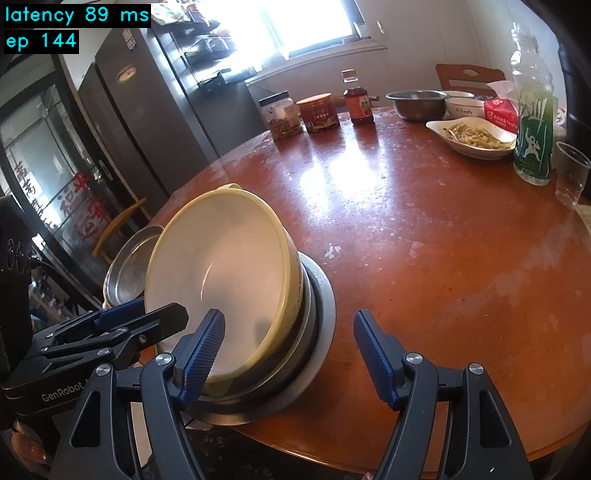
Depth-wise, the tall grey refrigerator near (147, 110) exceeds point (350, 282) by 63.3 centimetres.
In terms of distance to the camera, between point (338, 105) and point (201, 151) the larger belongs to point (338, 105).
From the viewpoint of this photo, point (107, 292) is 26.0 centimetres away.
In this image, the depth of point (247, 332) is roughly 13.7 centimetres.
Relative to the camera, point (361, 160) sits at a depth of 35.5 centimetres.
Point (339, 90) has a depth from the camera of 112.2 centimetres.
